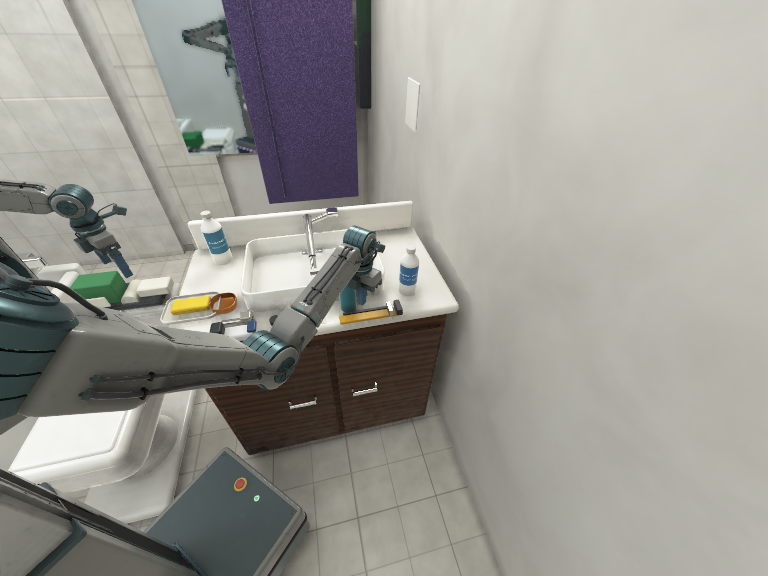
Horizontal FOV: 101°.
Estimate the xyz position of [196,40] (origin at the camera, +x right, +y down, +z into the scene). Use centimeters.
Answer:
(-112.2, -148.2, 190.1)

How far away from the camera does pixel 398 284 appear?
4.045 ft

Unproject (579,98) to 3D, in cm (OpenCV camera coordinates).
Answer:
(37.7, -36.6, 61.3)

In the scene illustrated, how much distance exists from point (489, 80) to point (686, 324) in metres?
0.765

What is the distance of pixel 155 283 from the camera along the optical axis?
1.593 meters

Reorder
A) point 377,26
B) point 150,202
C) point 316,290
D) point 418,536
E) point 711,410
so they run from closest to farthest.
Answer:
point 711,410, point 316,290, point 418,536, point 377,26, point 150,202

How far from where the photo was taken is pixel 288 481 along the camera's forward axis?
58.30 inches

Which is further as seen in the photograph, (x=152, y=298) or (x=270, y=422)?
(x=152, y=298)

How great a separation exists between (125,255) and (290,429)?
2.311 meters

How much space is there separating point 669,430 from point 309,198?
2307 mm

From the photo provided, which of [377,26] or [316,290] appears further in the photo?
[377,26]

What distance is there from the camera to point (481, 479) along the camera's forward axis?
132.1cm

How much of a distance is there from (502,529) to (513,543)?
0.070 meters

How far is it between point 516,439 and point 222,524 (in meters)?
1.077

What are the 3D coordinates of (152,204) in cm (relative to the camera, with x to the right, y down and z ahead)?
(-178.4, -64.4, 244.7)

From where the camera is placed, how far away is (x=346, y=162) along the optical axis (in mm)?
2272

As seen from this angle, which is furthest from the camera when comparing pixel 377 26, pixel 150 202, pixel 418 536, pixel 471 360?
pixel 150 202

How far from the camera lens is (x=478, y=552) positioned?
130.5 centimetres

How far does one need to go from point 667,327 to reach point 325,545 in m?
1.456

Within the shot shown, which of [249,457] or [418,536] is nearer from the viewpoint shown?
[418,536]

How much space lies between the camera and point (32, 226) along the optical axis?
2.349 meters

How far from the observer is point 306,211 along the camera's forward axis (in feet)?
4.464

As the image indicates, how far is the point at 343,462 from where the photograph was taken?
1548 mm
